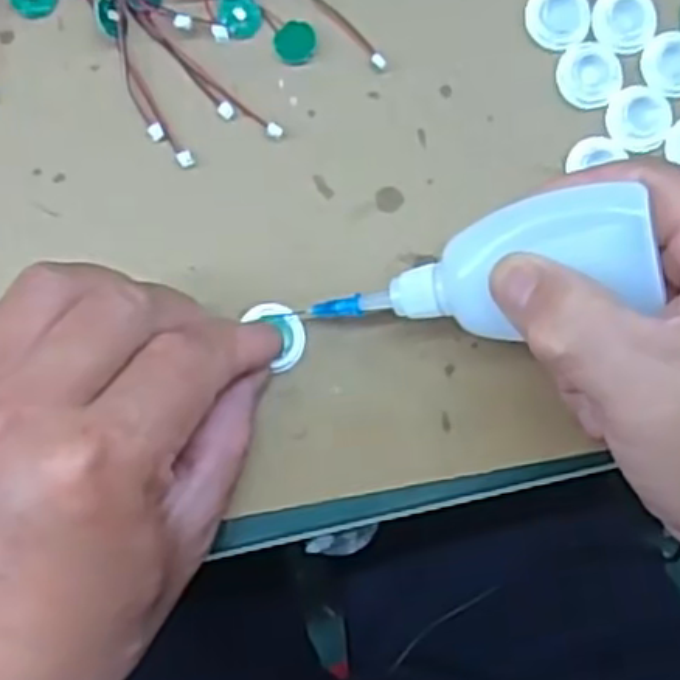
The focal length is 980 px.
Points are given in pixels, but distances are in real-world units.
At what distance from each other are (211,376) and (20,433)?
0.181ft

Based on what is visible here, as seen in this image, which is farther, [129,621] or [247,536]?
[247,536]

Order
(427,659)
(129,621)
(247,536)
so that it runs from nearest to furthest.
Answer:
(129,621) → (247,536) → (427,659)

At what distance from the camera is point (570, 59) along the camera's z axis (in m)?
0.349

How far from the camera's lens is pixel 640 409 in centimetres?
25.5

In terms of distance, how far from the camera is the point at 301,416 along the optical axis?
0.334 metres

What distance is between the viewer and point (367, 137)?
34.4cm

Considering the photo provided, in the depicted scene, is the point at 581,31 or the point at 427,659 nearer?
the point at 581,31

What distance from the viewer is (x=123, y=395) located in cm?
26.7

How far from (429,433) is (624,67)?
148 millimetres

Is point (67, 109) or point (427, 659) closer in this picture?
point (67, 109)

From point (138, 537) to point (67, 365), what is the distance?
0.050 meters

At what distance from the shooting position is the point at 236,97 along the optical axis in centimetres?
34.2

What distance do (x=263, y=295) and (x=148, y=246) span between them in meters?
0.042

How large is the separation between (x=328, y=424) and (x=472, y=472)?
0.052m

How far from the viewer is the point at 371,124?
1.132ft

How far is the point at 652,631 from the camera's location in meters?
0.420

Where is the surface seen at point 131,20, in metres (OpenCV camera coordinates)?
(-0.070, -0.107, 0.342)

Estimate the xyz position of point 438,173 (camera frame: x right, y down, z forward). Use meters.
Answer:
(0.035, -0.058, 0.345)

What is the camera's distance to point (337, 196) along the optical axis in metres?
0.342

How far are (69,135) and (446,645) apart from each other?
0.287 m

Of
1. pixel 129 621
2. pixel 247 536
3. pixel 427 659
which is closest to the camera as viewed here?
pixel 129 621

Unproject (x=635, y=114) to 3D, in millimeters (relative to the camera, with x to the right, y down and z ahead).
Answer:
(105, -80, 346)
